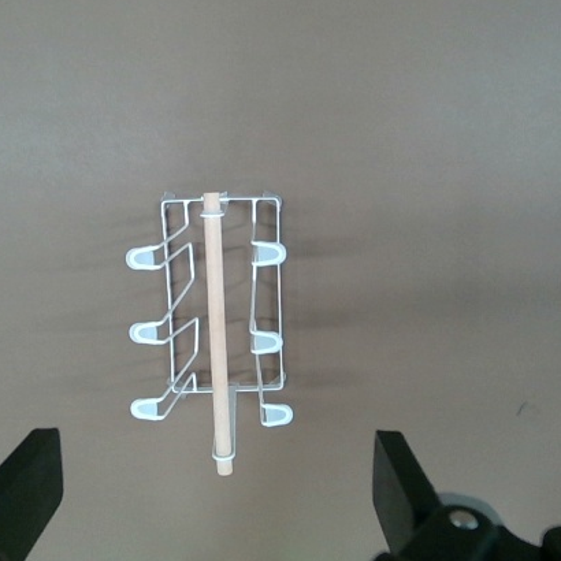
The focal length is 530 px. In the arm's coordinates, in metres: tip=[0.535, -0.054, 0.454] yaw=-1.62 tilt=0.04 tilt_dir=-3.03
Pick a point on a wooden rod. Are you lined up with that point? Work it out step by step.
Wooden rod: at (211, 200)
Spot straight below the gripper: (239, 266)
Gap right in the picture ~ -0.019 m
Gap up in the picture ~ 0.077 m
Picture right, in the arm's axes = (cos(yaw), sin(yaw)) = (cos(-1.62), sin(-1.62)) = (-0.049, -0.999)
Picture up, in the arm's axes = (-sin(yaw), cos(yaw)) = (0.999, -0.049)
Move = gap right * picture right + gap up * picture up = -0.019 * (-0.049, -0.999) + 0.077 * (0.999, -0.049) = (0.078, 0.015) m
New position = tip + move = (0.535, -0.054) + (0.078, 0.015) = (0.613, -0.039) m
Length of the move = sqrt(0.078**2 + 0.015**2) = 0.079 m
Lined up (within 0.02 m)? 0.079 >= 0.02, so no
